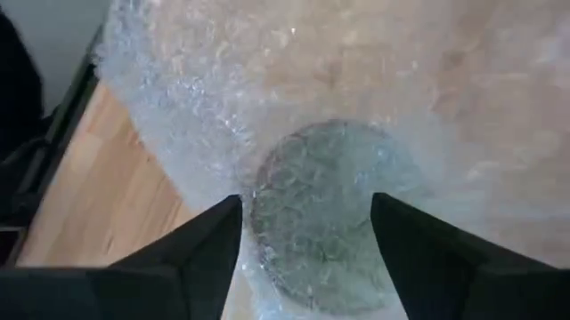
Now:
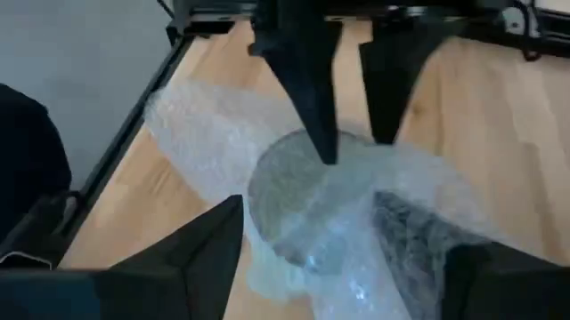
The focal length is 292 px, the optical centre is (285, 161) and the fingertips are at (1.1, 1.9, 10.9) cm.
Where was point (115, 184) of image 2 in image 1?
[86, 132]
